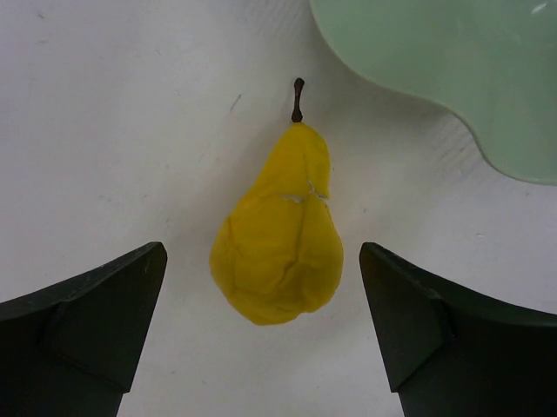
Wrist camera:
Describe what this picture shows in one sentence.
A yellow pear with a dark stem lies on a pale surface between two dark gripper fingers, with part of a smooth light green object at the upper right.
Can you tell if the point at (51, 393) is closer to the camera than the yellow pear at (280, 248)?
Yes.
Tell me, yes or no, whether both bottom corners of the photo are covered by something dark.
Yes, both bottom corners are covered by something dark.
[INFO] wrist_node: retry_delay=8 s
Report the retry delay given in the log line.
8 s
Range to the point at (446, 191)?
Roughly 17.2 centimeters.
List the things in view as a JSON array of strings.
["yellow pear", "light green object with a curved edge", "left gripper finger", "right gripper finger", "pale surface"]
